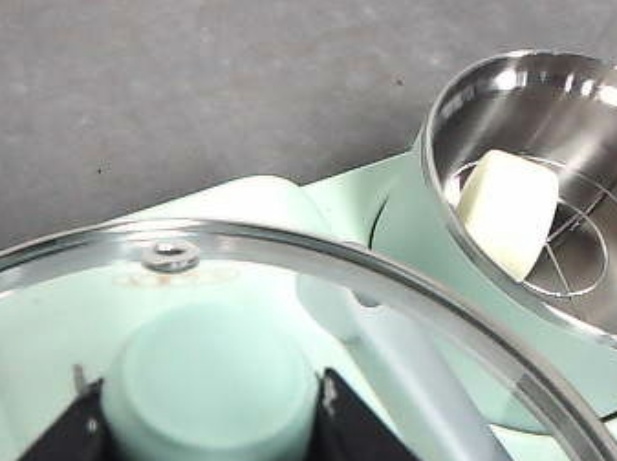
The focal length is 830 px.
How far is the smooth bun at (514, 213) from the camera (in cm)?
35.1
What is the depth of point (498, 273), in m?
0.323
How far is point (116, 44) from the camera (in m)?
0.561
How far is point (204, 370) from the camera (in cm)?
10.5
